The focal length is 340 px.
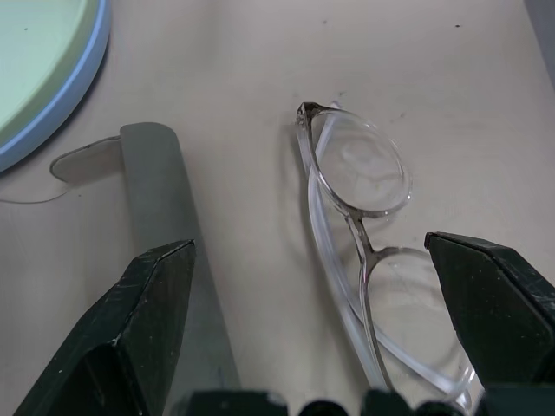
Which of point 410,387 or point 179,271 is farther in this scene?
point 410,387

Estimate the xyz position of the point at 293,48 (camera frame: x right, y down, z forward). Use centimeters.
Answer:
(0.8, -8.9, 18.8)

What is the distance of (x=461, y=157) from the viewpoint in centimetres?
16.0

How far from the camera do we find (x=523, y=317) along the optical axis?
6.4 cm

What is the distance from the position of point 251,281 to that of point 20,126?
13.8 centimetres

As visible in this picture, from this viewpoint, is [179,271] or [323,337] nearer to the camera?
[179,271]

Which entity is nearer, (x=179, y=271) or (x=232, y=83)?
(x=179, y=271)

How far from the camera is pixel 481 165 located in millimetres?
158

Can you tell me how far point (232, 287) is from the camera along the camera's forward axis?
15.2 centimetres

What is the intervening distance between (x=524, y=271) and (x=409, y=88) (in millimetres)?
129

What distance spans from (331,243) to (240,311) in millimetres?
50

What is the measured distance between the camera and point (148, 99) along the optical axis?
7.33 inches

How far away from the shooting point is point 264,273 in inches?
6.06

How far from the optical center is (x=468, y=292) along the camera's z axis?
8.2 cm

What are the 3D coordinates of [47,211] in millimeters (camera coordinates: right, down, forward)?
(-114, 1, 166)

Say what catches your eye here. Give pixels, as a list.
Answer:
- glasses (360, 225)

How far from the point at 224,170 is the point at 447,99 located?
0.384 ft

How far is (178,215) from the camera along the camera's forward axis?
155 mm
